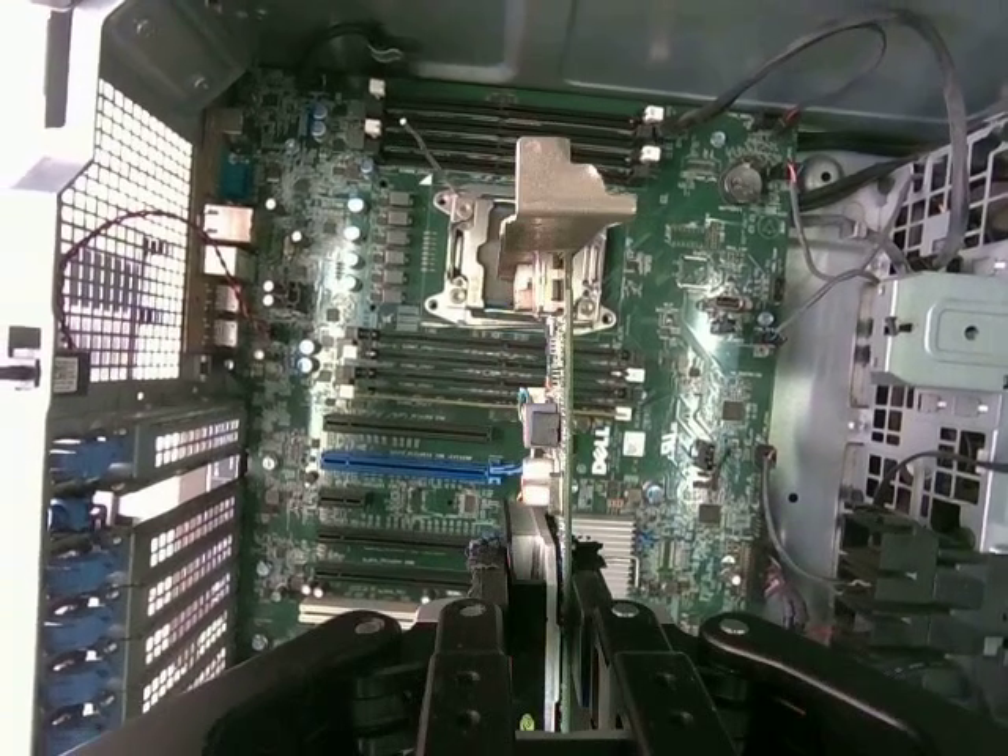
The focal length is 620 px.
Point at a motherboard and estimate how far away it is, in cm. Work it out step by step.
Pixel: (394, 361)
Opposite edges: (227, 358), (771, 396)
Size in pixels = sqrt((771 - 227)**2 + (396 - 358)**2) = 545 px
True size ~ 29.5 cm
Distance from the camera = focal length * true size / size in pixels = 620 * 29.5 / 545 = 33.6 cm
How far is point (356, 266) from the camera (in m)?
0.330
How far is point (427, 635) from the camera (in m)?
0.107
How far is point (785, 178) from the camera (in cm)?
33.3
